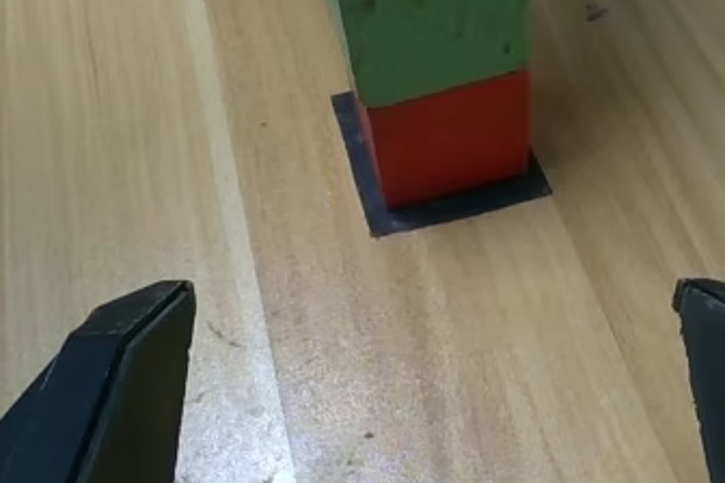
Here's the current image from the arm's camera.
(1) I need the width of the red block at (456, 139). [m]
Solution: 0.039 m
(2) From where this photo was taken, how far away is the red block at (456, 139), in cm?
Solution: 20.8 cm
